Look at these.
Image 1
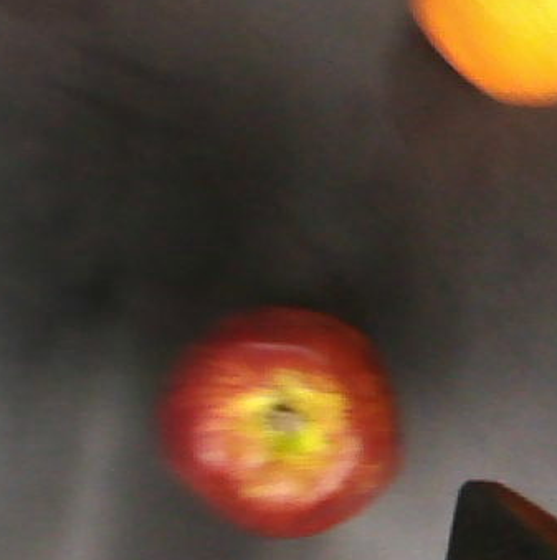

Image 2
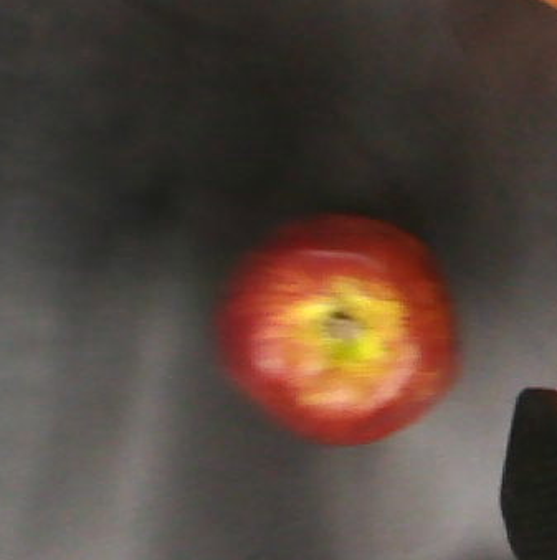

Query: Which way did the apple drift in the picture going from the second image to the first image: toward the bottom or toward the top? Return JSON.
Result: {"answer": "toward the bottom"}
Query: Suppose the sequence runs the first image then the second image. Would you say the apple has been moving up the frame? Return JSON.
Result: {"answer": "yes"}
